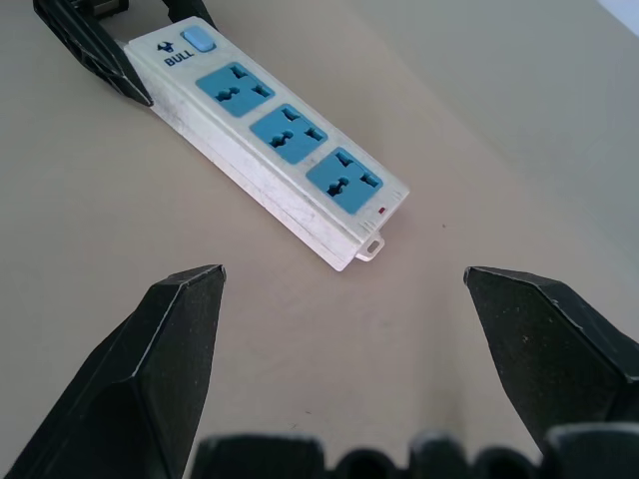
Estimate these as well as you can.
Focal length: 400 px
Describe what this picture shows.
A white power strip with three blue sockets is touched by a black gripper at the top left, above a plain beige surface, while another pair of black jaws sits open in the foreground.

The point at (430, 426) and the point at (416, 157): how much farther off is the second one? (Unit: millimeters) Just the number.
98

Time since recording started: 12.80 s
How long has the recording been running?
12.80 s

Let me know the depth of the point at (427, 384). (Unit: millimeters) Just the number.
214

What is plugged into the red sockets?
The sockets are blue, and nothing is plugged in.

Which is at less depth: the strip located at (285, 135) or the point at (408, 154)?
strip located at (285, 135)

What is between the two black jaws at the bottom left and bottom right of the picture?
Nothing, just empty space.

